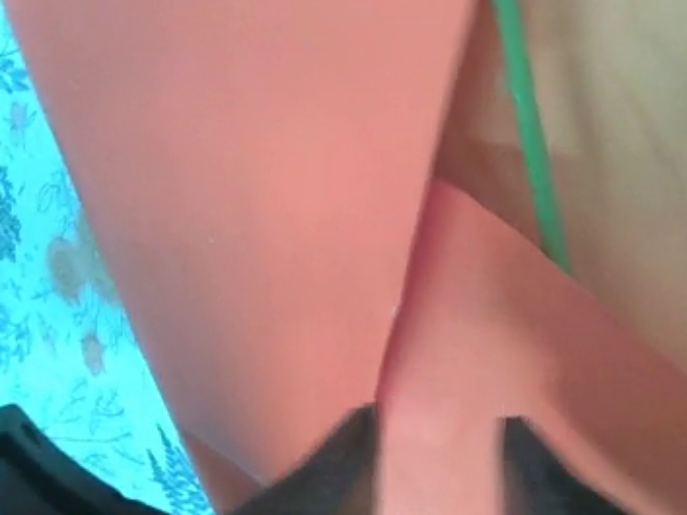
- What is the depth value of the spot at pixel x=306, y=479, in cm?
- ~10.6cm
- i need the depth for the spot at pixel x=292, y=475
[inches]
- ~4.3in
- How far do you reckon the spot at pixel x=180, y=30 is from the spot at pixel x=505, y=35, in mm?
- ~97mm
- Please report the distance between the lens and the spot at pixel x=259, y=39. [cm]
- ~20.1cm
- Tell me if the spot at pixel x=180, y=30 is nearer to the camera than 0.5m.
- yes
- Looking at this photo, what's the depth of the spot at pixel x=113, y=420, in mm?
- ~350mm
